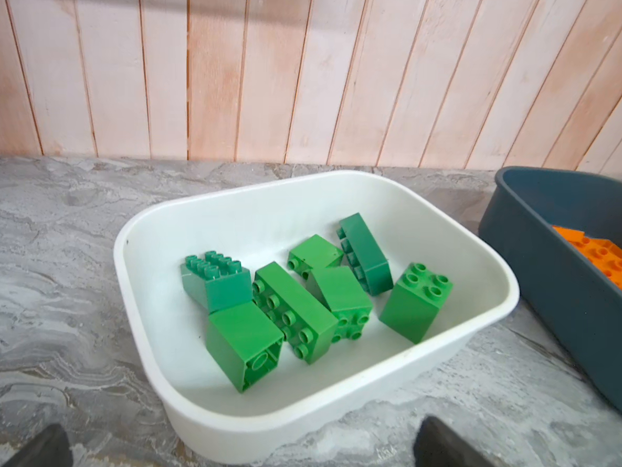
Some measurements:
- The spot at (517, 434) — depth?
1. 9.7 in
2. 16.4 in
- 1. 9.7 in
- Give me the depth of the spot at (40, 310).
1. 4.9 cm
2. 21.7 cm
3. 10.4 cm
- 2. 21.7 cm
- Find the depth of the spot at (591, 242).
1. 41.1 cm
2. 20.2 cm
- 1. 41.1 cm
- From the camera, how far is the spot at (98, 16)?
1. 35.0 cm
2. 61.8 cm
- 1. 35.0 cm
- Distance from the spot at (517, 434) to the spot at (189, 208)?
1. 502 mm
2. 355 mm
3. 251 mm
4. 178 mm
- 3. 251 mm
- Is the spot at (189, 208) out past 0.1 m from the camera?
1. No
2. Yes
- 2. Yes
